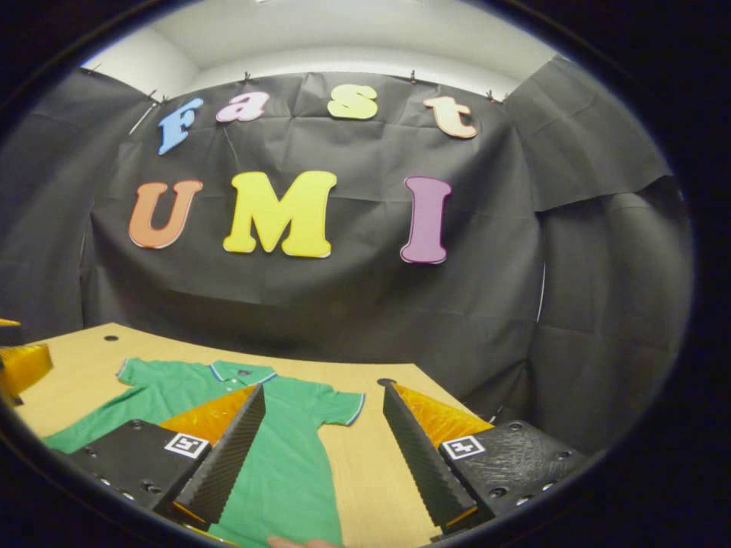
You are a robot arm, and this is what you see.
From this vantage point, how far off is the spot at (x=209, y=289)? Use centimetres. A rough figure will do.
Approximately 65 cm
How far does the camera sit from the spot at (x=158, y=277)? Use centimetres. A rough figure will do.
Approximately 61 cm
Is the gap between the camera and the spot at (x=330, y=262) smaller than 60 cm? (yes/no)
No
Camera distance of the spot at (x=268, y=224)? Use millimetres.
Approximately 702 mm
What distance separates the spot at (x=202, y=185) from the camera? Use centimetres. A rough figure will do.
Approximately 67 cm
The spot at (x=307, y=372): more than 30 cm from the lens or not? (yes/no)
Yes
